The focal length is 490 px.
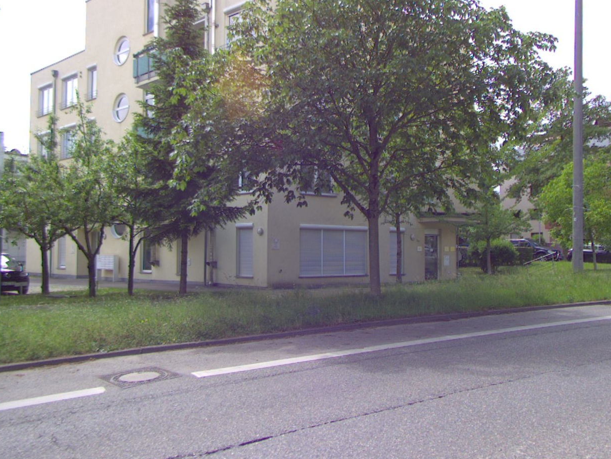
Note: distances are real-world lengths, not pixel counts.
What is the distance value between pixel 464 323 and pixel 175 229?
8843 mm

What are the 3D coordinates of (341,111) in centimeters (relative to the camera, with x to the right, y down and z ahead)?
(69, -217, 941)

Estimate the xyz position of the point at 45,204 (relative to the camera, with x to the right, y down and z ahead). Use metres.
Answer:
(-7.15, -0.67, 13.41)

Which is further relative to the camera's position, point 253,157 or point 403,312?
point 253,157

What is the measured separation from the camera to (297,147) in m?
11.0

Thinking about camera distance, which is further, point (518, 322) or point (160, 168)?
point (160, 168)

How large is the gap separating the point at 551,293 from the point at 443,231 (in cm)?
1245

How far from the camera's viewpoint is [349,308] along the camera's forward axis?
954 cm

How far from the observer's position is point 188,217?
14.2m

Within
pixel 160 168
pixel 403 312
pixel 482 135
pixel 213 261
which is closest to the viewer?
pixel 403 312

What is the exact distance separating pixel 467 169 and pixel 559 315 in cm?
353

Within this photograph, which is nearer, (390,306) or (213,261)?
(390,306)

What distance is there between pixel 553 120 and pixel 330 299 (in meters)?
40.6

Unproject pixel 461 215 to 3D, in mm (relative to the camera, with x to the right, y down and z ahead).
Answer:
(7333, -626, 23397)

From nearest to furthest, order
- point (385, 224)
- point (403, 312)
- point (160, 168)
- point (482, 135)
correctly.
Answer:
point (403, 312), point (482, 135), point (160, 168), point (385, 224)

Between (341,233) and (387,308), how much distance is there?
1146 cm

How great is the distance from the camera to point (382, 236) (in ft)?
73.5

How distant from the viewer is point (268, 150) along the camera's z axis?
11.1 metres

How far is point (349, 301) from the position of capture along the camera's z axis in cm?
1042

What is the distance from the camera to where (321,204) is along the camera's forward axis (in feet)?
67.6

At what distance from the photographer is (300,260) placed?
20.1 metres

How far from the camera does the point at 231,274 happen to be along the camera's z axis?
65.7 feet

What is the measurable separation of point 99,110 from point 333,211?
1426 cm
